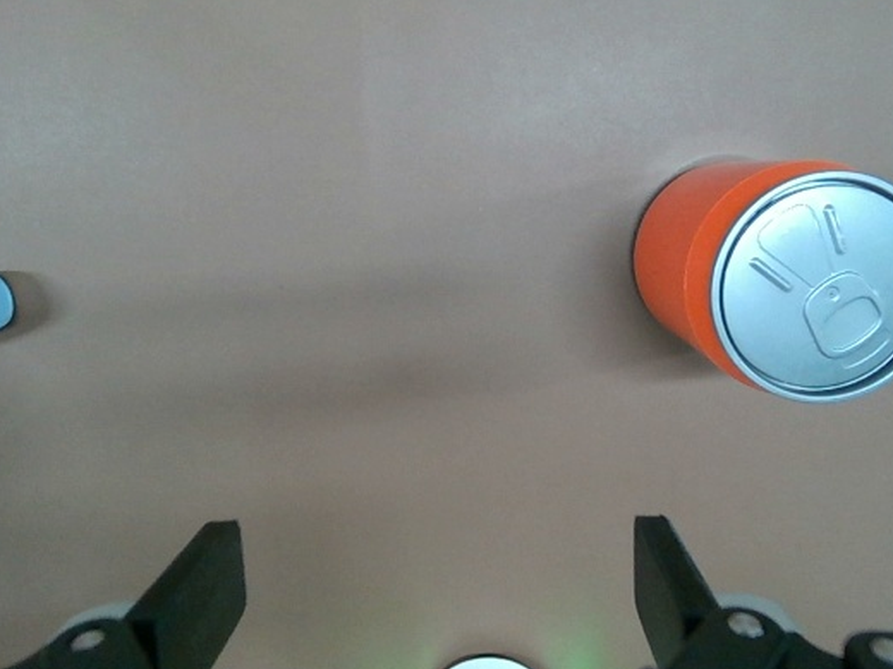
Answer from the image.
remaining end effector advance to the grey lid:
30.0 cm
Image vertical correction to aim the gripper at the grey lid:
Up
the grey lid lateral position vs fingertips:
25.4 cm to the right
